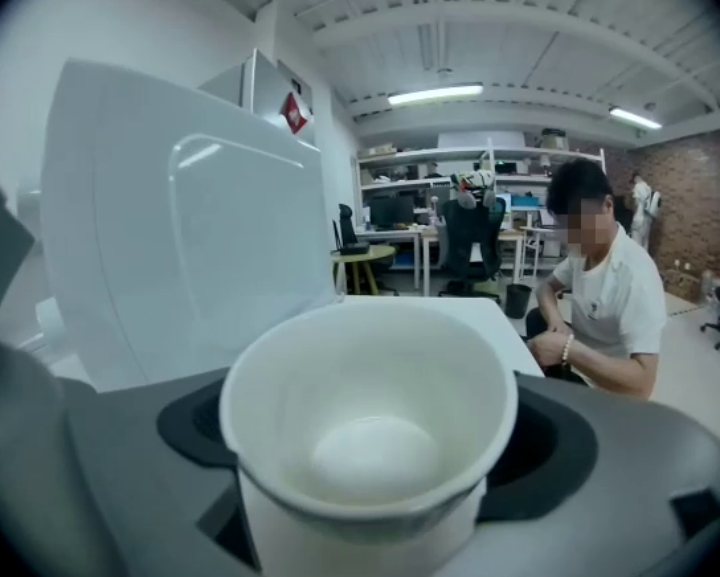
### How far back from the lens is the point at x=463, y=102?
7.1 ft.

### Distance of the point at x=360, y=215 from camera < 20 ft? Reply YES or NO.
YES.

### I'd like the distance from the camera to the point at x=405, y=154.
7.9 ft.

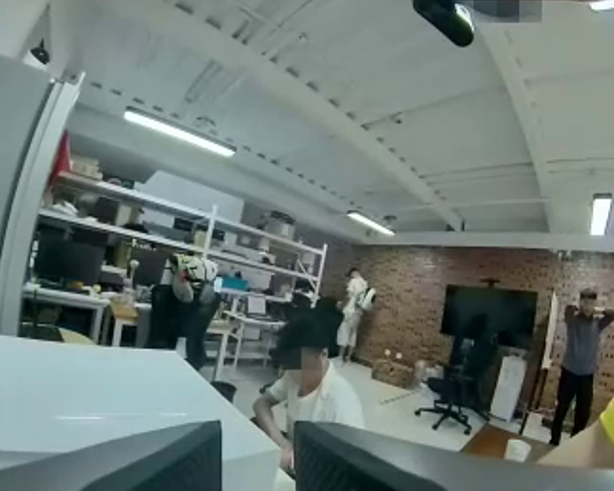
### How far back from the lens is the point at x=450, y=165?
10.5 ft.

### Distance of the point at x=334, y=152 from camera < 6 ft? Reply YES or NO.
NO.

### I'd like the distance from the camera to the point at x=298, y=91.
7.5 ft.

